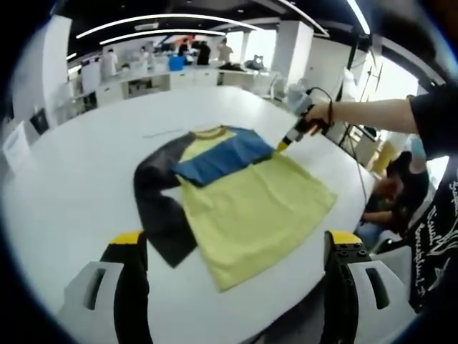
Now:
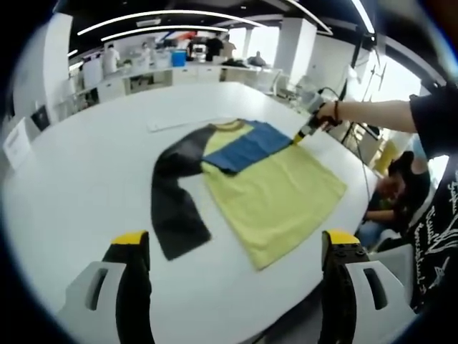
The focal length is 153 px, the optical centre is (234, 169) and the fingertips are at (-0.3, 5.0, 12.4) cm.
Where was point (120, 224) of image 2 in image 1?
[107, 232]
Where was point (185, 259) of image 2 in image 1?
[163, 274]
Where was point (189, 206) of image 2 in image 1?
[177, 214]
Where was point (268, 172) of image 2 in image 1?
[245, 183]
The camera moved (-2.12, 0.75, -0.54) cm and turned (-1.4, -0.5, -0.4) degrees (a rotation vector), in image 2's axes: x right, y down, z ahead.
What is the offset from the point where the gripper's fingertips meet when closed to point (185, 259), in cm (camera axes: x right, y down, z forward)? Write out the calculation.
In image 1: (163, 274)
Lens distortion: too large to triangulate
Depth ≈ 19.8 cm
Right of the camera ≈ -7.6 cm
Down from the camera ≈ 13.9 cm
Offset = (right, down, depth) - fingertips = (-7.6, 13.9, 19.8) - (-0.3, 5.0, 12.4) = (-7.3, 8.9, 7.4) cm
Between the fingers? no
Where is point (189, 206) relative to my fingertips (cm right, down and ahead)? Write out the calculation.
In image 1: (177, 214)
Lens distortion: too large to triangulate
Depth ≈ 26.5 cm
Right of the camera ≈ -8.3 cm
Down from the camera ≈ 6.7 cm
Offset = (right, down, depth) - fingertips = (-8.3, 6.7, 26.5) - (-0.3, 5.0, 12.4) = (-8.0, 1.7, 14.1) cm
Between the fingers? no
